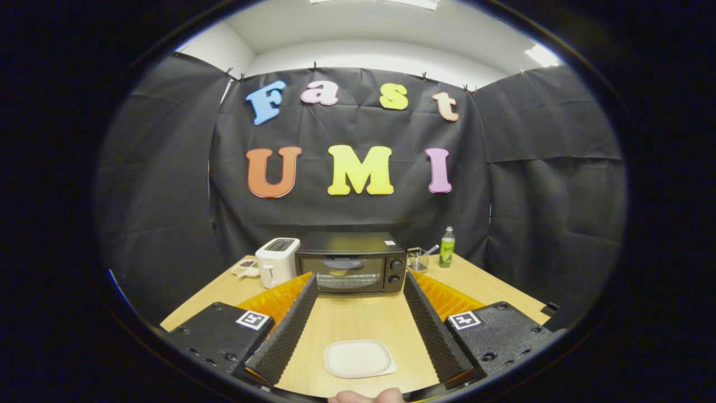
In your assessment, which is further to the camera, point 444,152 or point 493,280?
point 444,152

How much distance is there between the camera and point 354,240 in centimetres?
58.5

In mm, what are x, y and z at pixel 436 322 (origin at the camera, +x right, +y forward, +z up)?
(38, 71, -66)

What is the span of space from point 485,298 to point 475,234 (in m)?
0.68

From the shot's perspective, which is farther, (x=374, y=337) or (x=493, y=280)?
(x=493, y=280)

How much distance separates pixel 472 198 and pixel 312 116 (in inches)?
43.06

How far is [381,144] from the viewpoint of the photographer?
0.96 m

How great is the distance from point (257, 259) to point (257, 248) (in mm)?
436

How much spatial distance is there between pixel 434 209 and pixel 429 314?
964 mm

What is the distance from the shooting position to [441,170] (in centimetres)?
96.1

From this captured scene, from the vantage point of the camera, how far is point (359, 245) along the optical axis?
1.775 ft

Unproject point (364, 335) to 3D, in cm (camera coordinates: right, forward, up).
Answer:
(0.5, 33.5, -34.4)

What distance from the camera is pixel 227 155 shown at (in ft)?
2.59

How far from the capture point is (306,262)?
48.0 cm

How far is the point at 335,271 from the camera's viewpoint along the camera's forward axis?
495 millimetres

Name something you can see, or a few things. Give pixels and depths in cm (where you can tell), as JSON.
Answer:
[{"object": "wooden table", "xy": [491, 285], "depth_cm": 47.0}, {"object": "small dish", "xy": [245, 268], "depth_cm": 60.3}, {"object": "white two-slot toaster", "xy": [277, 260], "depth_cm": 49.3}, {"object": "wire basket", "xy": [415, 259]}]

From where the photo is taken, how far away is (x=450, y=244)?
0.68 meters

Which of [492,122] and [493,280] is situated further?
[492,122]
